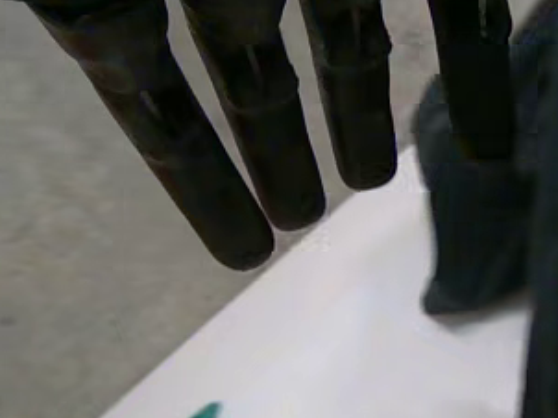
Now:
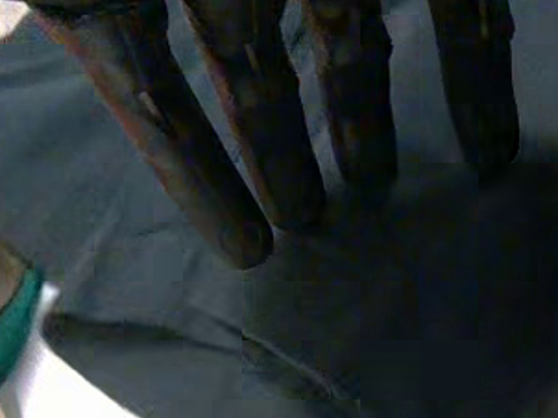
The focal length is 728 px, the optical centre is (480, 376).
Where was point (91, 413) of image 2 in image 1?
out of view
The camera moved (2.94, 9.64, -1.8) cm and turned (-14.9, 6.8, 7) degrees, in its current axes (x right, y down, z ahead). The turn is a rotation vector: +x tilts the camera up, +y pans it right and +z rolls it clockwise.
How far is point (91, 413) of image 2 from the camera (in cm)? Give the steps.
In image 1: out of view, so can't triangulate
Estimated depth ≈ 25.6 cm
